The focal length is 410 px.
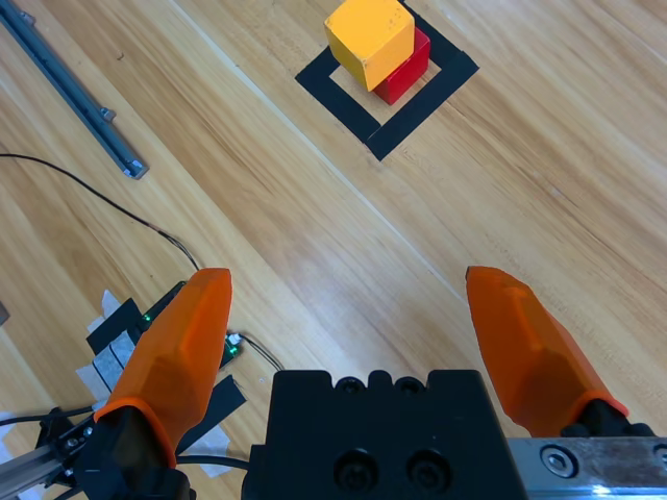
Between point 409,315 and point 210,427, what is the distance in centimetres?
18.3

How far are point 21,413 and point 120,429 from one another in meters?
0.380

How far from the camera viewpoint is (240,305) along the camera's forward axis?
0.329 metres

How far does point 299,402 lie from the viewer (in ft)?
0.250

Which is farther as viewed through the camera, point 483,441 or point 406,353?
point 406,353

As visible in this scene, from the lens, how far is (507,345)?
11.6 centimetres

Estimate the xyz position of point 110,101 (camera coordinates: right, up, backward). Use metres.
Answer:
(-0.201, 0.142, -0.365)

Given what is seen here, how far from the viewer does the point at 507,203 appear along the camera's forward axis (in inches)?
11.66

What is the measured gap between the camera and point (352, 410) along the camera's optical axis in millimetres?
74

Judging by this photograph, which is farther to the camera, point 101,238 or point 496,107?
point 101,238

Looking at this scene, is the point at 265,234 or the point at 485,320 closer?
the point at 485,320

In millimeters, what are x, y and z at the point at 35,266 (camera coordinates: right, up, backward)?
(-270, -7, -367)

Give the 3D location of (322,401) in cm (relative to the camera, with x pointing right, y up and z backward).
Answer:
(-0.2, -2.7, -7.6)

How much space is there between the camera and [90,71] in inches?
14.62

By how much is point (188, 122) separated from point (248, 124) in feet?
0.183

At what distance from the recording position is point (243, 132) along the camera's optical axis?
1.111ft

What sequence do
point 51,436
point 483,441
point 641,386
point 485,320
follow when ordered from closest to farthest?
point 483,441 → point 485,320 → point 641,386 → point 51,436

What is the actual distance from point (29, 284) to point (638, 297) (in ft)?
1.617

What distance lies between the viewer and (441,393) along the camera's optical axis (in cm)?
7.8

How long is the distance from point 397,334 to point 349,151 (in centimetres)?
14.6

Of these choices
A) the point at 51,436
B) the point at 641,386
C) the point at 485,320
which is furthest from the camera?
the point at 51,436

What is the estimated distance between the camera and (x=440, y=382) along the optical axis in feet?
0.262

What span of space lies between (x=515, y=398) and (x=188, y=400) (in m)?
0.087
